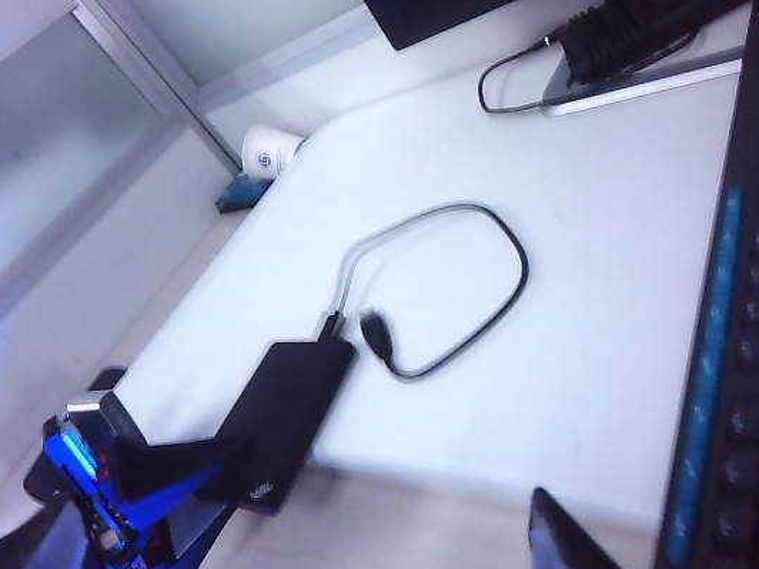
Seen from the wrist camera, the drive located at (291, 394) is offset from the fingertips by 4.7 centimetres to the left.
Measured along the approach axis, the fingertips are short of the drive located at (291, 394) by 25.1 centimetres.
